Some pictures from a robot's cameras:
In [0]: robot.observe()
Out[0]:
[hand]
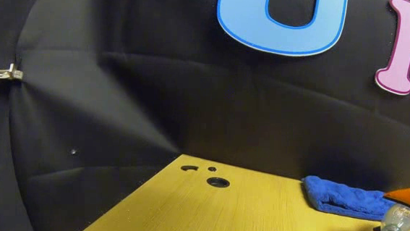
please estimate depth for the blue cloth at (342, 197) 46.6 centimeters
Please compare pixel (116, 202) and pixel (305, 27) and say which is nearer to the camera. pixel (305, 27)
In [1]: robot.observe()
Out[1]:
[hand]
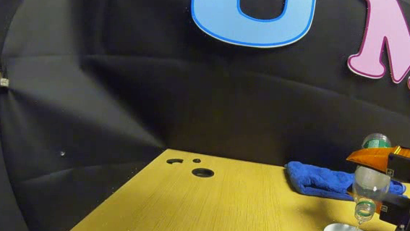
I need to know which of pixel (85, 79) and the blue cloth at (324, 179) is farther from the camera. pixel (85, 79)
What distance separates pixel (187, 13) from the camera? 51.8 centimeters
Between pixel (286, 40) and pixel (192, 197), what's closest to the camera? pixel (192, 197)
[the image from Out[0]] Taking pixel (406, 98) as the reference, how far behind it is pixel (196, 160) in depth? 22.8 centimeters
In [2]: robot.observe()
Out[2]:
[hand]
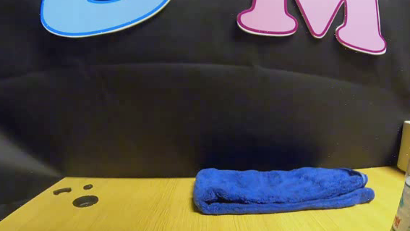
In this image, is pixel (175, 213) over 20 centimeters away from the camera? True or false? true
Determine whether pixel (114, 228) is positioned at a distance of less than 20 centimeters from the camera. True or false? false
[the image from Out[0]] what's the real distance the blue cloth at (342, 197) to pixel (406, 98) 33.8 centimeters
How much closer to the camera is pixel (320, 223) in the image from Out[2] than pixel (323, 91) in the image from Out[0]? 20.8 centimeters
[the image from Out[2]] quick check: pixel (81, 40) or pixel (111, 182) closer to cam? pixel (81, 40)
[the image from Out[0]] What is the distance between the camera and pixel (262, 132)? 56.3 centimeters
